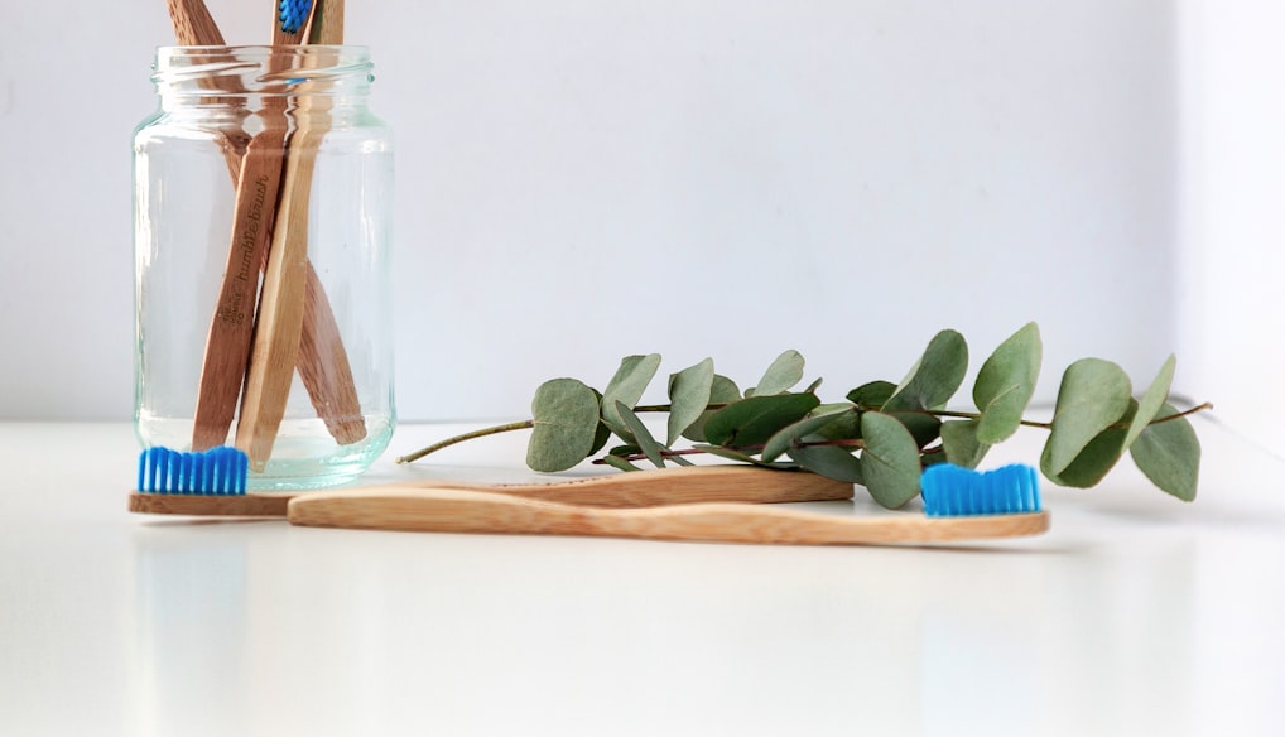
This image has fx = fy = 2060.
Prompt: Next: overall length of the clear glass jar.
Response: 5.0 in

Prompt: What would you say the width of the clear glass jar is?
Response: 2.8 in

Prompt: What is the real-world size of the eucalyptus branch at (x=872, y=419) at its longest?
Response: 8.7 in

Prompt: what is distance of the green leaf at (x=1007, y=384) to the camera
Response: 21.7 in

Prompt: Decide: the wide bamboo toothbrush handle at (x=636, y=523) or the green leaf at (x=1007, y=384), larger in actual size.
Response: the wide bamboo toothbrush handle

